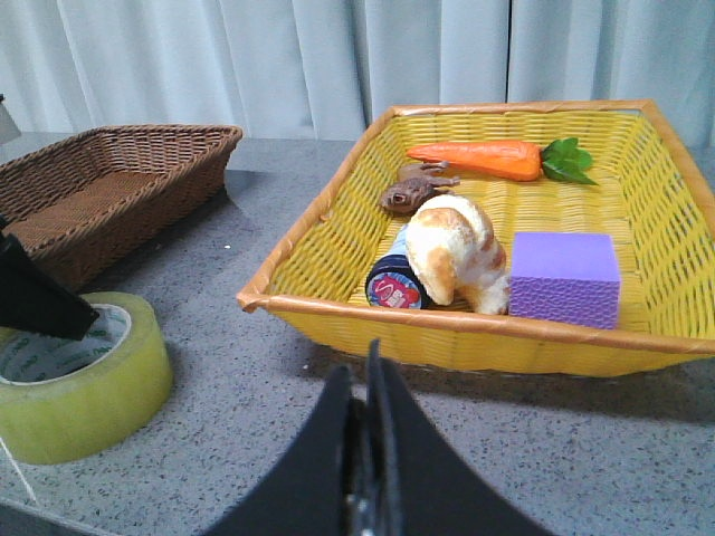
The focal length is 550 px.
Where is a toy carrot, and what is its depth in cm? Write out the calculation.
Pixel: (507, 159)
Endpoints: (408, 152), (591, 161)
Size in pixels = sqrt((591 - 408)^2 + (161 - 152)^2) = 183 px
Real size ≈ 19.0 cm
Distance from the camera = focal length * real size / size in pixels = 550 * 19.0 / 183 = 57.1 cm
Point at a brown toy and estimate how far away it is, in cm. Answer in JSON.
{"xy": [418, 184], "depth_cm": 53.2}
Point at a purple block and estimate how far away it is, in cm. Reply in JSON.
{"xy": [564, 273], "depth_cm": 32.4}
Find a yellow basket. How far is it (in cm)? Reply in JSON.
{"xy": [651, 201], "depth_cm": 46.4}
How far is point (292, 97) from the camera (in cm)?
81.6
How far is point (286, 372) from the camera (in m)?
0.376
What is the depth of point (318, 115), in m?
0.810
